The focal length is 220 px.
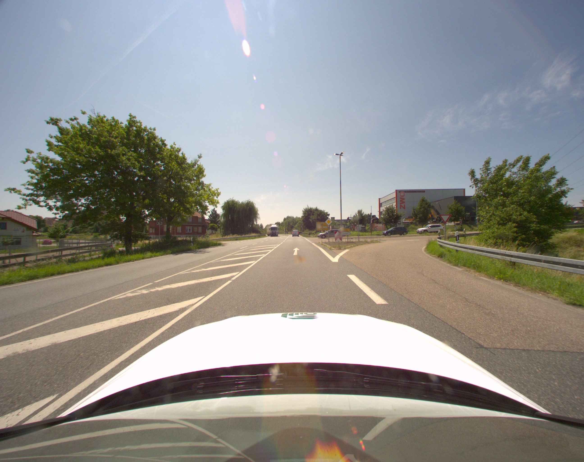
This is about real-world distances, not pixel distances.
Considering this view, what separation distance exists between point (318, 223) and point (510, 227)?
4672cm

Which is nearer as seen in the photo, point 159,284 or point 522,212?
point 159,284

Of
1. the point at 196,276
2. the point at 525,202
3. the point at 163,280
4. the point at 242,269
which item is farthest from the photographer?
the point at 525,202

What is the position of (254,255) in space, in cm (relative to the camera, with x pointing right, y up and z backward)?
(-271, -166, -1415)

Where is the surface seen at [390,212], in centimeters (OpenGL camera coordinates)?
(2245, 392, -5185)

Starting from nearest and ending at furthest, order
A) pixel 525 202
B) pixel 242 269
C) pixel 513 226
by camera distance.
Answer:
1. pixel 242 269
2. pixel 513 226
3. pixel 525 202

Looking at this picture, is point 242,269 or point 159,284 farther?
point 242,269

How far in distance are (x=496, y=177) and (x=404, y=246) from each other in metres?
11.1

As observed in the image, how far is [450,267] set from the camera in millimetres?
8565

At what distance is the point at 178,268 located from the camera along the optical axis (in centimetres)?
984

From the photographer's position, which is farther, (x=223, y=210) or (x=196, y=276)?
(x=223, y=210)

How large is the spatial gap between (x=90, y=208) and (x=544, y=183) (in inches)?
1469

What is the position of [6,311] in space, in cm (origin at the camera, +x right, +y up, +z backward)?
(-621, -172, -469)

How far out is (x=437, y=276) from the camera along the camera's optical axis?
276 inches

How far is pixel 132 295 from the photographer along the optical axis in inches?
223

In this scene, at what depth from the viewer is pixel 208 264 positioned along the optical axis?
10.8 m

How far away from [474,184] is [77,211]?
3369 cm

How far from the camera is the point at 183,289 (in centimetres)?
609

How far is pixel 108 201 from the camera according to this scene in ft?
54.6

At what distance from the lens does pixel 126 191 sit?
19.2 metres

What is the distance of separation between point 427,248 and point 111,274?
17.0m

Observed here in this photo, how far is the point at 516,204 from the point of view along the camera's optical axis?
18477 millimetres

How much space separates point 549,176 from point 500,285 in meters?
18.5
